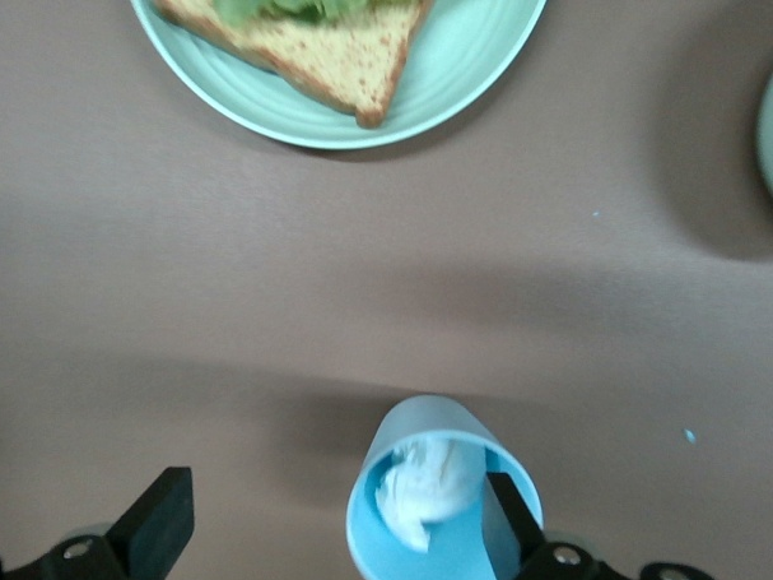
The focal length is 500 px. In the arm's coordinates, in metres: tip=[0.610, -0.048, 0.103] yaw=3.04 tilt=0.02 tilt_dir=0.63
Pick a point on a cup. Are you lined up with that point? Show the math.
Cup: at (446, 579)
Spot straight below the gripper: (354, 403)
Error right in the image ≈ 0.041 m
Error up in the image ≈ -0.059 m
Image right, in the arm's axes = (cos(yaw), sin(yaw)) = (cos(3.04), sin(3.04)) = (-0.995, 0.101)
Image up, in the arm's axes = (-sin(yaw), cos(yaw)) = (-0.101, -0.995)
Move = error right × image right + error up × image up = 0.041 × (-0.995, 0.101) + (-0.059) × (-0.101, -0.995) = (-0.035, 0.063) m
Goal = tip + move = (0.610, -0.048) + (-0.035, 0.063) = (0.575, 0.015) m
Distance to move = √((-0.035)² + 0.063²) = 0.072 m
Lined up (within 0.02 m)? 0.072 ≥ 0.02, so no
